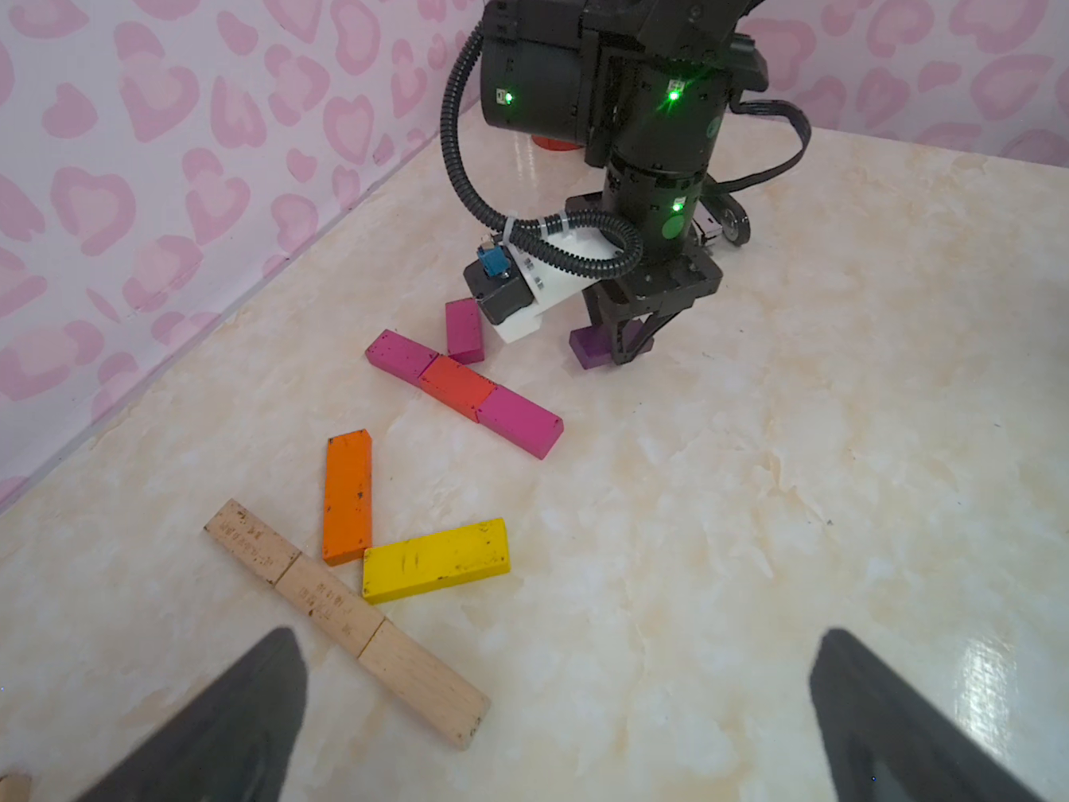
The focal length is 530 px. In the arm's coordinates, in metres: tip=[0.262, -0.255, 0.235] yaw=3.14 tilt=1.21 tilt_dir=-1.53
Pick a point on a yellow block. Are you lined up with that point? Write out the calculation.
Yellow block: pixel (435, 558)
Going straight down, the gripper lands at: (613, 794)
Gap right in the image ≈ -0.102 m
Gap up in the image ≈ 0.111 m
Image right, in the arm's axes = (cos(yaw), sin(yaw)) = (cos(3.14), sin(3.14)) = (-1.000, 0.002)
Image up, in the arm's axes = (-sin(yaw), cos(yaw)) = (-0.002, -1.000)
Move = gap right × image right + gap up × image up = -0.102 × (-1.000, 0.002) + 0.111 × (-0.002, -1.000) = (0.102, -0.111) m
Goal = tip + move = (0.262, -0.255) + (0.102, -0.111) = (0.364, -0.366) m
Distance to move = √(0.102² + (-0.111)²) = 0.151 m
Lined up (within 0.02 m)? 0.151 ≥ 0.02, so no
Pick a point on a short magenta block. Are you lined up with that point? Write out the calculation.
Short magenta block: pixel (463, 328)
Going straight down, the gripper lands at: (613, 794)
Gap right in the image ≈ -0.103 m
Gap up in the image ≈ 0.293 m
Image right, in the arm's axes = (cos(yaw), sin(yaw)) = (cos(3.14), sin(3.14)) = (-1.000, 0.002)
Image up, in the arm's axes = (-sin(yaw), cos(yaw)) = (-0.002, -1.000)
Move = gap right × image right + gap up × image up = -0.103 × (-1.000, 0.002) + 0.293 × (-0.002, -1.000) = (0.102, -0.293) m
Goal = tip + move = (0.262, -0.255) + (0.102, -0.293) = (0.364, -0.548) m
Distance to move = √(0.102² + (-0.293)²) = 0.310 m
Lined up (within 0.02 m)? 0.310 ≥ 0.02, so no
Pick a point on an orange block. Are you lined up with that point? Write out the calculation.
Orange block: pixel (348, 498)
Going straight down, the gripper lands at: (613, 794)
Gap right in the image ≈ -0.169 m
Gap up in the image ≈ 0.153 m
Image right, in the arm's axes = (cos(yaw), sin(yaw)) = (cos(3.14), sin(3.14)) = (-1.000, 0.002)
Image up, in the arm's axes = (-sin(yaw), cos(yaw)) = (-0.002, -1.000)
Move = gap right × image right + gap up × image up = -0.169 × (-1.000, 0.002) + 0.153 × (-0.002, -1.000) = (0.169, -0.153) m
Goal = tip + move = (0.262, -0.255) + (0.169, -0.153) = (0.431, -0.408) m
Distance to move = √(0.169² + (-0.153)²) = 0.228 m
Lined up (within 0.02 m)? 0.228 ≥ 0.02, so no
